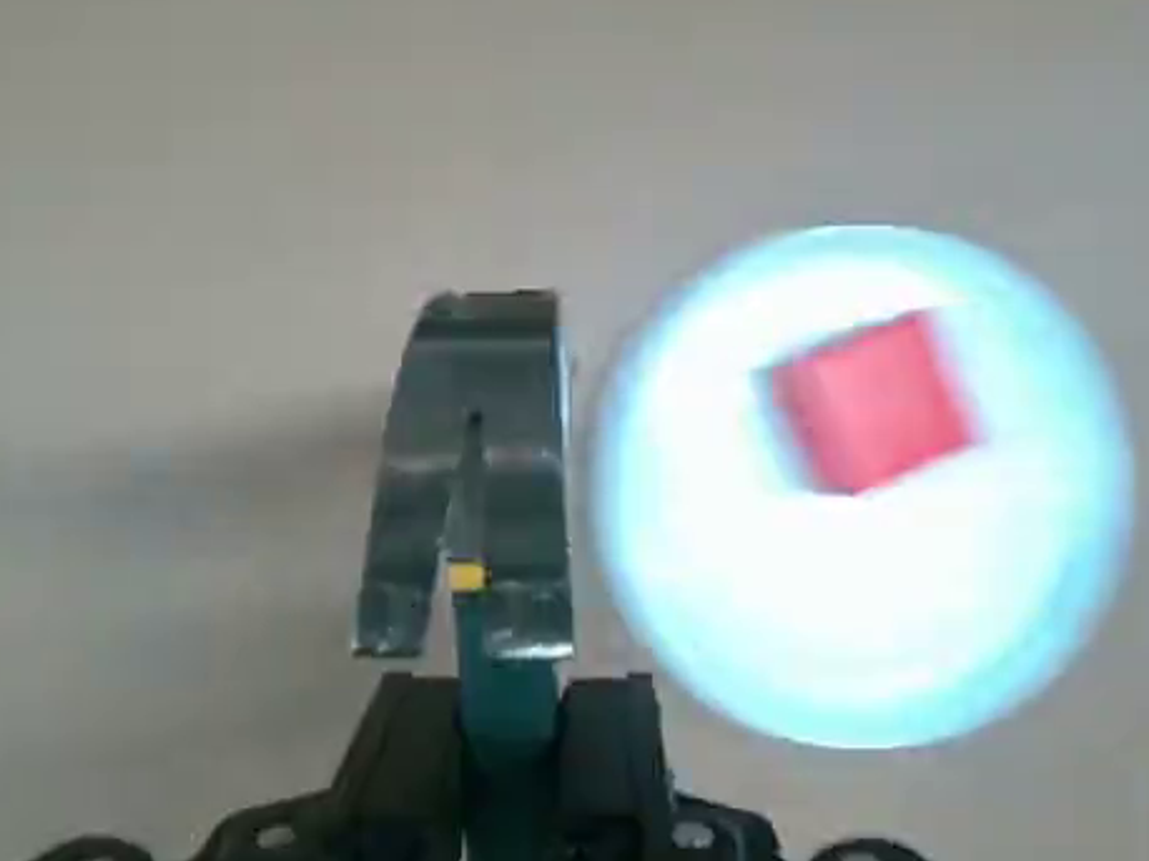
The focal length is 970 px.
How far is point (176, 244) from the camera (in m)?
0.342
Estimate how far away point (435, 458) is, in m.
0.124
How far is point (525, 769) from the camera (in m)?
0.121
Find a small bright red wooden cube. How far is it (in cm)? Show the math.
Location: (869, 405)
Endpoints: (797, 440), (953, 370)
Span in pixels = √((953 − 797)² + (440 − 370)²) = 171 px
True span ≈ 6.0 cm
Depth = focal length × true span / span in pixels = 970 × 6.0 / 171 = 34.0 cm
